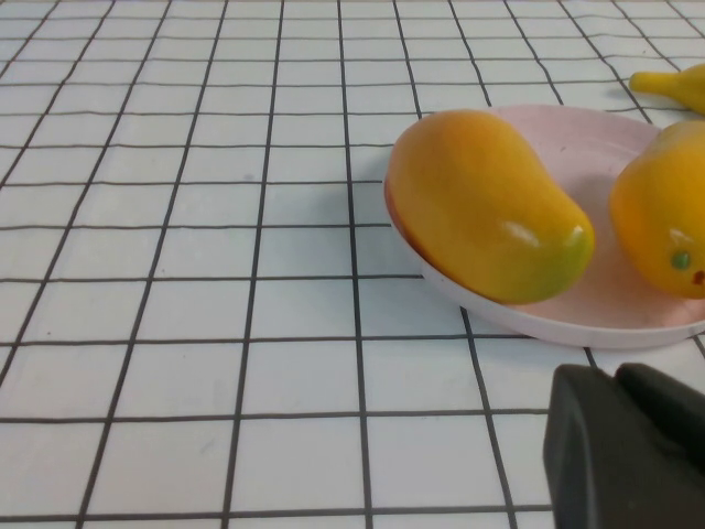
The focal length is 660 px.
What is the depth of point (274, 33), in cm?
53.0
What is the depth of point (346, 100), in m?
0.450
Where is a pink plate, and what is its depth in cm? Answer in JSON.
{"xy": [610, 309], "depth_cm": 29.7}
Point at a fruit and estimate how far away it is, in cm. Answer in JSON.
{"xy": [474, 198], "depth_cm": 26.8}
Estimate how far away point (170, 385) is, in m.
0.269
